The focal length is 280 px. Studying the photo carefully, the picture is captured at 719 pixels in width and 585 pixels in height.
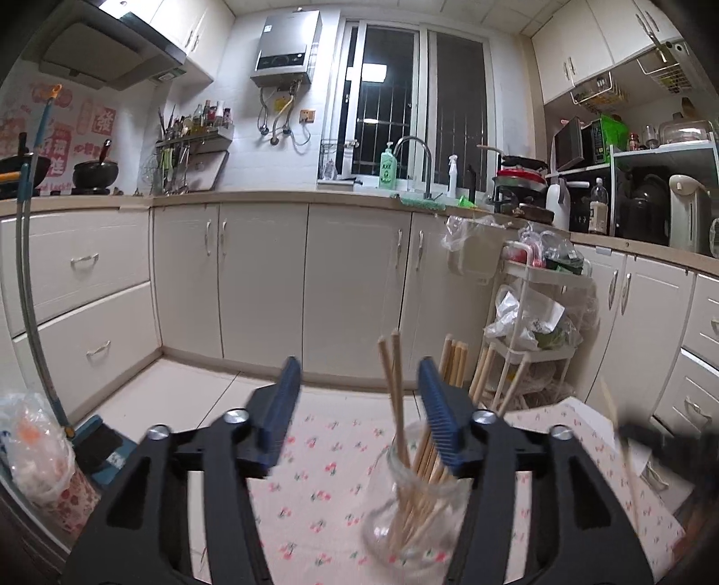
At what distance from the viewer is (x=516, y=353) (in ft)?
2.602

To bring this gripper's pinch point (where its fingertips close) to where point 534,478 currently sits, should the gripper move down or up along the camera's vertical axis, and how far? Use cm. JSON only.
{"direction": "down", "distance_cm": 2.3}

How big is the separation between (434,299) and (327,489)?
85.7 cm

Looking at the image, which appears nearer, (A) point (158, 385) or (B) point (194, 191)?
(A) point (158, 385)

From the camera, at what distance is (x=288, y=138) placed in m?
1.384

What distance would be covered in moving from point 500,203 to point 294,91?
1.285 meters

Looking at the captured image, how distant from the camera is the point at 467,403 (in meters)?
0.086

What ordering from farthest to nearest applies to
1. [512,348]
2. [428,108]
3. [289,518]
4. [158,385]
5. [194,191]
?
[428,108] → [194,191] → [158,385] → [512,348] → [289,518]

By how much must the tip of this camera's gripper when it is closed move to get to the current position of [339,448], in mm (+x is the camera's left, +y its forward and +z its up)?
(22, 167, -152)

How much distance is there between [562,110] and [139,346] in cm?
268.9

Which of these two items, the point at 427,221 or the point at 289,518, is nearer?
the point at 289,518

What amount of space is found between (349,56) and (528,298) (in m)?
1.806

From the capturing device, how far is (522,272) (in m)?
0.770

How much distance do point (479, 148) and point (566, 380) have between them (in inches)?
55.65

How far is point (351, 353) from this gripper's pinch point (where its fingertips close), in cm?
98.9

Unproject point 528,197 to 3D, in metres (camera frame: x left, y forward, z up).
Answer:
(-0.790, 1.051, 0.443)

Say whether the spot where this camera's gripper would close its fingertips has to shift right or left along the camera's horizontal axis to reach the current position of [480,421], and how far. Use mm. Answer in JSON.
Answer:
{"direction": "right", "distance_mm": 38}

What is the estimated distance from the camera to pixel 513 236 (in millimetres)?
875

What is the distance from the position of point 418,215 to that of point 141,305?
1.226 m

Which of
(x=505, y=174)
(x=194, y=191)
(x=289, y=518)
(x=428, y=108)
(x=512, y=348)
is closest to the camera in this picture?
(x=289, y=518)

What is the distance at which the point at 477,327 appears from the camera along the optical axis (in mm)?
1011

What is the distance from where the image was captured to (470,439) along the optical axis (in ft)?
0.228

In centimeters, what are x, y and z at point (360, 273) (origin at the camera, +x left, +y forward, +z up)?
(-0.9, 101.1, 7.2)

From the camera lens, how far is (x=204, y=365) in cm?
113.6

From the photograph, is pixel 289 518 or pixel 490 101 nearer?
pixel 289 518

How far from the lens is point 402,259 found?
0.990m

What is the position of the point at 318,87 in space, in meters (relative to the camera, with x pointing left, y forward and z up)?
(0.232, 1.307, 1.226)
